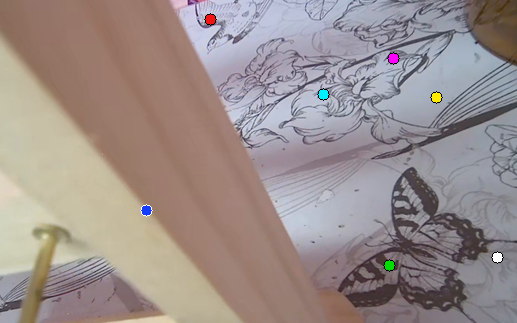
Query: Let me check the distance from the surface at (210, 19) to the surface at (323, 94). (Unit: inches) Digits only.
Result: 8
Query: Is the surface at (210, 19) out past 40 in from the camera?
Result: No.
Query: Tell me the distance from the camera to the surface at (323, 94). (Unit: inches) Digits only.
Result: 12
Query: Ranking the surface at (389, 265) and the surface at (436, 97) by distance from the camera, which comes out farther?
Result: surface at (436, 97)
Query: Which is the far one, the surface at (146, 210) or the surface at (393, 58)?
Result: surface at (393, 58)
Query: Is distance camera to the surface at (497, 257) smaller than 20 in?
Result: Yes.
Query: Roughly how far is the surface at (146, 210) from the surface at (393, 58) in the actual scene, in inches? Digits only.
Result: 11
